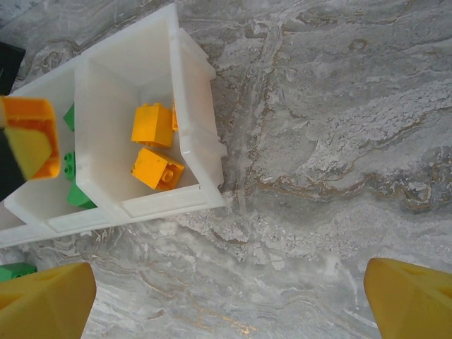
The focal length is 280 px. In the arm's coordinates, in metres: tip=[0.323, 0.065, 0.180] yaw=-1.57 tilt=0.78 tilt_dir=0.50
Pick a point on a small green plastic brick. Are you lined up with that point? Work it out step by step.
Small green plastic brick: pixel (11, 271)
Going straight down, the gripper lands at: (312, 247)
Offset right in the image: about -0.386 m
Offset up in the image: about -0.031 m
Image right, in the arm's axes = (cos(yaw), sin(yaw)) = (cos(-1.57), sin(-1.57)) = (0.001, -1.000)
Image up, in the arm's axes = (-sin(yaw), cos(yaw)) = (1.000, 0.001)
Move = offset right * image right + offset up * image up = -0.386 * (0.001, -1.000) + (-0.031) * (1.000, 0.001) = (-0.031, 0.386) m
New position = tip + move = (0.323, 0.065) + (-0.031, 0.386) = (0.292, 0.451) m
Distance to move = sqrt((-0.031)^2 + 0.386^2) = 0.387 m
Lined up (within 0.02 m)? 0.387 >= 0.02, so no
